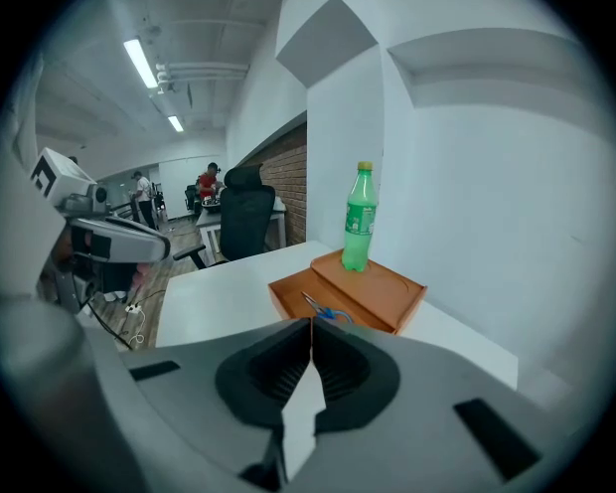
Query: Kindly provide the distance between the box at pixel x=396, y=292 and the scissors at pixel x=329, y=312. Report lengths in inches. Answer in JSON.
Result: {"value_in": 5.7}
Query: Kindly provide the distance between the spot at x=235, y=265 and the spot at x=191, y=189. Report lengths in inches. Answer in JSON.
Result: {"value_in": 180.8}
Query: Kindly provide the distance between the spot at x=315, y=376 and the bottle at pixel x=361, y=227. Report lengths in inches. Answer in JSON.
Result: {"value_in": 10.8}
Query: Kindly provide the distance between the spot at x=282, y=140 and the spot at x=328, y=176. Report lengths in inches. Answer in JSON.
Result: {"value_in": 37.4}
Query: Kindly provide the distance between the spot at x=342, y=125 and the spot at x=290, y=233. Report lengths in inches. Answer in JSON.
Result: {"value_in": 41.9}
